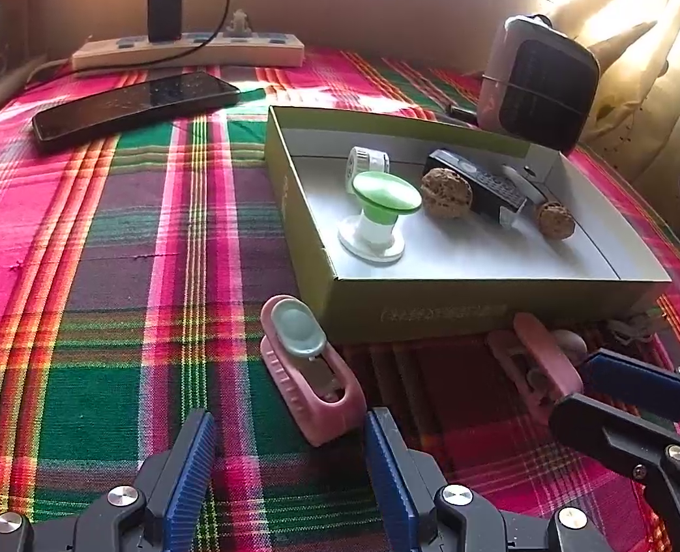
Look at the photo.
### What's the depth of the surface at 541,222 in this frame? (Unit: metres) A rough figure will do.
Its depth is about 0.24 metres.

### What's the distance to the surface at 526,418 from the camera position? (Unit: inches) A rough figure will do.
Roughly 6 inches from the viewpoint.

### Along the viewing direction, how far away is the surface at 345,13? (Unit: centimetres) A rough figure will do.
I'd estimate 50 centimetres.

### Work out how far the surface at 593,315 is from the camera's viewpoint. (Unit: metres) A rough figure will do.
0.19 metres, roughly.

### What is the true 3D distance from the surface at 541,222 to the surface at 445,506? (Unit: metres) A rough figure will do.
It comes to 0.22 metres.

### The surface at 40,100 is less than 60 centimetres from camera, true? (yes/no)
yes

